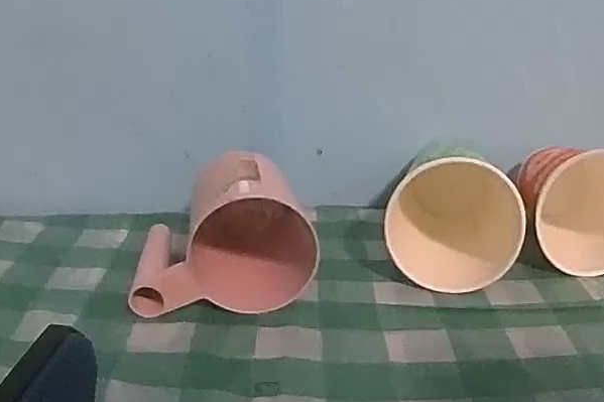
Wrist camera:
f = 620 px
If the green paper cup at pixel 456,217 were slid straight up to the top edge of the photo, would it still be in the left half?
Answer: no
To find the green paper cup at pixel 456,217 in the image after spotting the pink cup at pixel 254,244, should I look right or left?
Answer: right
